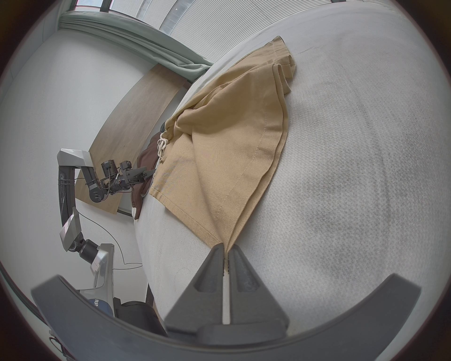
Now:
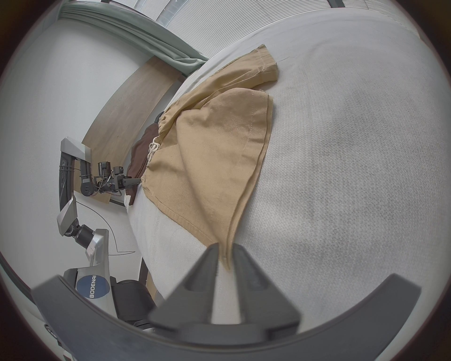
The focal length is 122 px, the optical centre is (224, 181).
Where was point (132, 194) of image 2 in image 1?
[137, 207]
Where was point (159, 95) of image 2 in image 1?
[165, 103]
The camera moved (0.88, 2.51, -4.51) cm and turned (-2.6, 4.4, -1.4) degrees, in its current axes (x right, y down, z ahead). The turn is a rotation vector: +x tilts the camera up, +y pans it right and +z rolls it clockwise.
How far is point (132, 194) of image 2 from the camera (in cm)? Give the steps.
In image 1: (137, 207)
Lens distortion: too large to triangulate
Depth ~ 47.0 cm
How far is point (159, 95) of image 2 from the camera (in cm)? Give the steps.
In image 1: (165, 103)
Lens distortion: too large to triangulate
Depth ~ 93.4 cm
